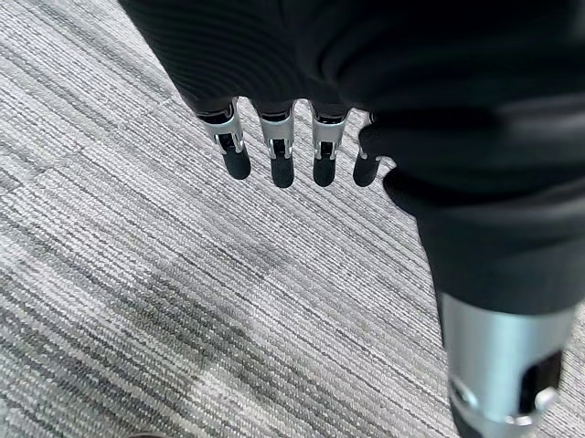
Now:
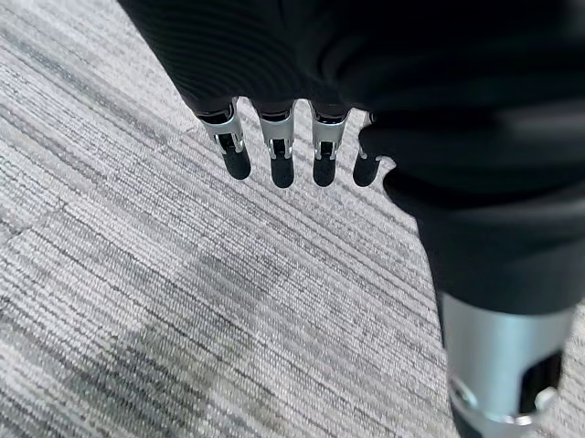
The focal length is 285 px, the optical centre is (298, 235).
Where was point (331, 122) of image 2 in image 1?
on the gripper
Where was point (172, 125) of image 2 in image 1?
hidden
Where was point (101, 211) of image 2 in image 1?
[114, 156]
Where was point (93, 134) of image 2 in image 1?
[102, 85]
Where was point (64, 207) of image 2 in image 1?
[81, 151]
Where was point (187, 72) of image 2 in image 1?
on the gripper
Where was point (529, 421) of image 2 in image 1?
on the gripper
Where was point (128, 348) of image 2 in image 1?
[144, 270]
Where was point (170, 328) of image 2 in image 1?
[179, 257]
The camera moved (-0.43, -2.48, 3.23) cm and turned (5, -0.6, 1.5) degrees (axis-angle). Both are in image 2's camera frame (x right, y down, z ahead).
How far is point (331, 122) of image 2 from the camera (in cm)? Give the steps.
In image 1: it moves with the camera, so can't triangulate
Depth ≈ 14.0 cm
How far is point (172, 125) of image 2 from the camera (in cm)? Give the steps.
In image 1: hidden, so can't triangulate
Depth ≈ 31.9 cm
